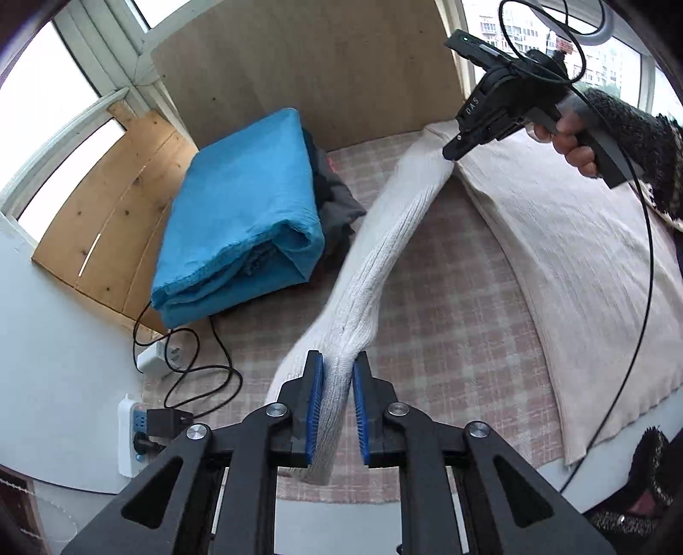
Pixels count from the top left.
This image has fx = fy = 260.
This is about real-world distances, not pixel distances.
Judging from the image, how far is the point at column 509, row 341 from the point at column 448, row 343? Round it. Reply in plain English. The point at column 448, row 343 lies at a distance from the point at column 509, row 341 of about 0.07 m.
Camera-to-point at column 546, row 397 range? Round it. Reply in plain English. The camera's distance to the point at column 546, row 397 comes out to 0.18 m.
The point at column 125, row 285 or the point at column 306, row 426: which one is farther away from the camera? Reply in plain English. In this photo, of the point at column 125, row 285 and the point at column 306, row 426, the more distant one is the point at column 125, row 285.
